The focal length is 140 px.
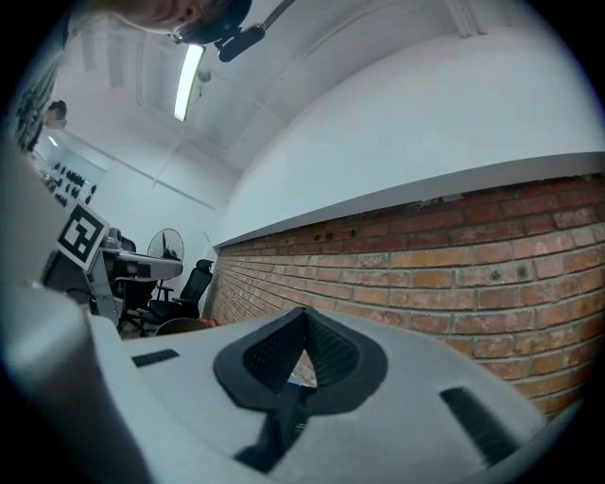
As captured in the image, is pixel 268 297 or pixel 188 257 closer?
pixel 268 297

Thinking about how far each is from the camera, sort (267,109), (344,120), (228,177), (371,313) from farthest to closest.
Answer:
(228,177) > (267,109) > (344,120) > (371,313)

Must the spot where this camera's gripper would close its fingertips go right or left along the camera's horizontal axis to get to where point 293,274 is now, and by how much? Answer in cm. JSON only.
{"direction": "left", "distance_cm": 4.9}

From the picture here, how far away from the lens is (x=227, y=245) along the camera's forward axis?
1.97 meters

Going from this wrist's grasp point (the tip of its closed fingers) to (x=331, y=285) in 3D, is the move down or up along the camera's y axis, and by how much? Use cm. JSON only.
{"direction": "down", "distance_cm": 12.8}

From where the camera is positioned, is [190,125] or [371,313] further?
[190,125]

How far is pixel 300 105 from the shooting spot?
1385 millimetres

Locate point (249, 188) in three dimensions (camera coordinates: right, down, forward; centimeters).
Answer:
(-68.5, -61.8, 164.5)

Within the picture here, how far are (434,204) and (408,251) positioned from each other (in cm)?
17.7

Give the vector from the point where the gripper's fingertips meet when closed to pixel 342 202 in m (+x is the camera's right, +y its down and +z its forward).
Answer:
(0.136, -0.174, 0.361)

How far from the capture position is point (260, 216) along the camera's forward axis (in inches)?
37.64

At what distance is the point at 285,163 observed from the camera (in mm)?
1033

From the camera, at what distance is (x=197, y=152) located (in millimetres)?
2274

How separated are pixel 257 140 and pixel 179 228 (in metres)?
1.98

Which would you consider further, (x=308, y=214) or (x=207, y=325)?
(x=207, y=325)

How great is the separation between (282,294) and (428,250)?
66.2cm

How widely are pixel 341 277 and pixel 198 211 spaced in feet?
9.13

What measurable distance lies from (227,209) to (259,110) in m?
1.70

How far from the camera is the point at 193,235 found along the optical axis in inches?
83.72

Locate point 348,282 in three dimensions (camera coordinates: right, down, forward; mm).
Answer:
(157, 157, 488)

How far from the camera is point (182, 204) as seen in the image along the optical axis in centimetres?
206.1

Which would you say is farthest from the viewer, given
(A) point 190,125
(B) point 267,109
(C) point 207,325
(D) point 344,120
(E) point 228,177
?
(E) point 228,177

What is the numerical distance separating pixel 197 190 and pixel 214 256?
4.285ft

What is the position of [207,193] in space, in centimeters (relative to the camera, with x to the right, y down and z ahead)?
(-188.3, -87.9, 239.2)

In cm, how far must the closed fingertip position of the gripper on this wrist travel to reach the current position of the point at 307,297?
52.6

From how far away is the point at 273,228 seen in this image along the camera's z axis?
83.7 cm

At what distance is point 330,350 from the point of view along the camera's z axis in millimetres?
76
